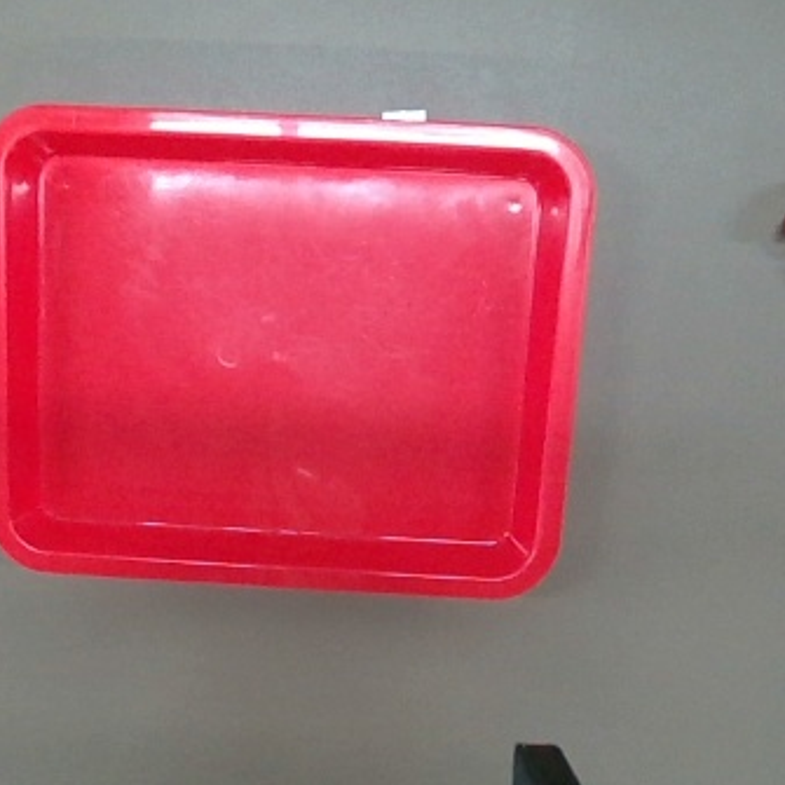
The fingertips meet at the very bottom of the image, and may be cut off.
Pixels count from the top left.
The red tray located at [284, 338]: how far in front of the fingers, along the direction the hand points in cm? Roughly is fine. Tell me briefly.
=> Looks like 38 centimeters.
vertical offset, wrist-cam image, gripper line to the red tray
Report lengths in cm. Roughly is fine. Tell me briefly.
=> 8 centimeters up in the tool frame.
